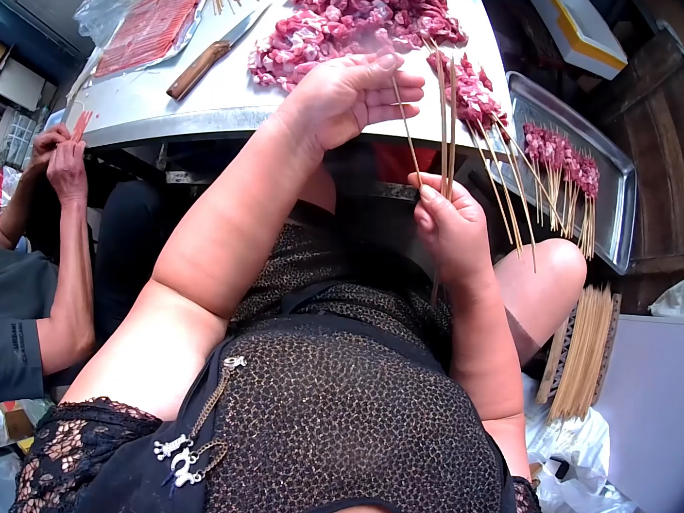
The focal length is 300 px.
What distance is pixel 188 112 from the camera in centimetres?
35.3

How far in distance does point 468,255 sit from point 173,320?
27.6 centimetres

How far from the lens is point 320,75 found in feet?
0.744

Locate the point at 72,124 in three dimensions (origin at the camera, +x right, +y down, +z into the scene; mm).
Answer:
(-552, -280, 381)

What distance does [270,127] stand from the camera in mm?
238

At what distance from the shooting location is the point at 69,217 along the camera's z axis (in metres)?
0.350

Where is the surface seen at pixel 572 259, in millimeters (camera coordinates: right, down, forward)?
(315, 6, 317)

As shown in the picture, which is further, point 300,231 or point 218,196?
point 300,231

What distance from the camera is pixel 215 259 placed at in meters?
0.241

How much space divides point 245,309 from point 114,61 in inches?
22.41

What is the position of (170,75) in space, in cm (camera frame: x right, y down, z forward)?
(-27.5, -30.3, 36.7)

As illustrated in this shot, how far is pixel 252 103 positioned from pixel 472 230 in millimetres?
311

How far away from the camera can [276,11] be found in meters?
0.361

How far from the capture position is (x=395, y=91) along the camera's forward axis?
0.256m

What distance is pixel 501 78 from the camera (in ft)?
1.046

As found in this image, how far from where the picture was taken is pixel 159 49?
365 millimetres

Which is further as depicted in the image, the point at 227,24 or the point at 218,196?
the point at 227,24

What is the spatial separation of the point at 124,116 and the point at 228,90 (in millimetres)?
213

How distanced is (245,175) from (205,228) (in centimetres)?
5.8

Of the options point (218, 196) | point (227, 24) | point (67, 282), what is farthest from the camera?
point (227, 24)

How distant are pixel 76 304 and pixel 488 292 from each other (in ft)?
1.785

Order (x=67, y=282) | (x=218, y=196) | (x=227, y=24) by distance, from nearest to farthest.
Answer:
(x=218, y=196) < (x=67, y=282) < (x=227, y=24)

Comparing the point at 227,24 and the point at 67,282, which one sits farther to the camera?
the point at 227,24
